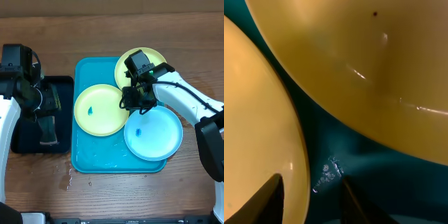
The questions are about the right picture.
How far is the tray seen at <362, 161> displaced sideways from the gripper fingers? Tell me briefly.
Just about 2.8cm right.

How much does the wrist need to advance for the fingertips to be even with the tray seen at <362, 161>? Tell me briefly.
Estimated 1.7cm.

